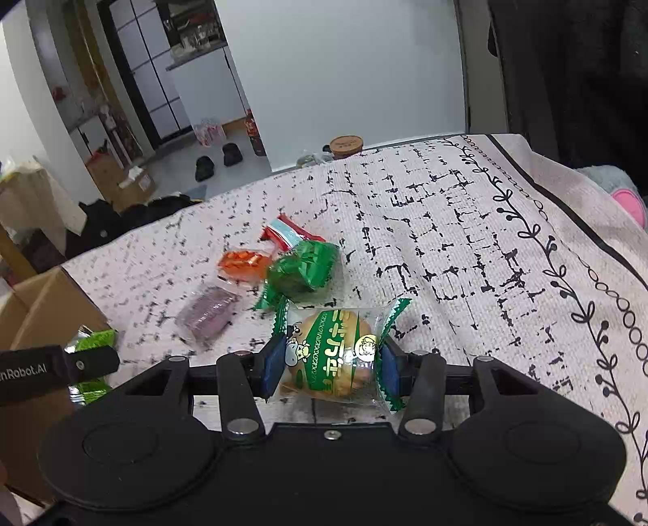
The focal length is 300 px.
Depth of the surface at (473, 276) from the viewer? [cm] 18.9 centimetres
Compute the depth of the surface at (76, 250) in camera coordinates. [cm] 100.9 centimetres
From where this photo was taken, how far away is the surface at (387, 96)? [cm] 110.4 centimetres
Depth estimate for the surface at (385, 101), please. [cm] 112.1 centimetres
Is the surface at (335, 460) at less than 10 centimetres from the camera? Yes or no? Yes
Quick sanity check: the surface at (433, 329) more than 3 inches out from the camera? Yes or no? Yes
